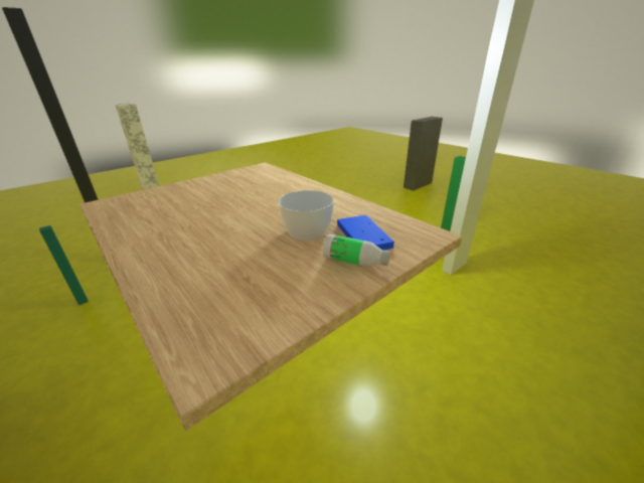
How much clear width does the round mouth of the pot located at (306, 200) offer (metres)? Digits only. 0.128
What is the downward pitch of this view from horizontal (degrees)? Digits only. 30
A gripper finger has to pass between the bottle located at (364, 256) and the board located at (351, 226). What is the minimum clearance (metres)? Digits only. 0.008
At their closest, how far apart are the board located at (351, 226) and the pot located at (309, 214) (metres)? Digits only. 0.027
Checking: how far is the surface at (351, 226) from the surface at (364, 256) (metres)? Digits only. 0.162
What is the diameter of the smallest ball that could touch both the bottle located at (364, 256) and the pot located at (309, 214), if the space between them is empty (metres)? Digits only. 0.049
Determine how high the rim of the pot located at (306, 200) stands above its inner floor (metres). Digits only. 0.083
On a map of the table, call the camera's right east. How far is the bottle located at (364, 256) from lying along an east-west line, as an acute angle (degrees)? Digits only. 24
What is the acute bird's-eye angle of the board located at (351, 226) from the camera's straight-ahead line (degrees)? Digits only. 17
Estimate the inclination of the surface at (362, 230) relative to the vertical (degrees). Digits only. 90
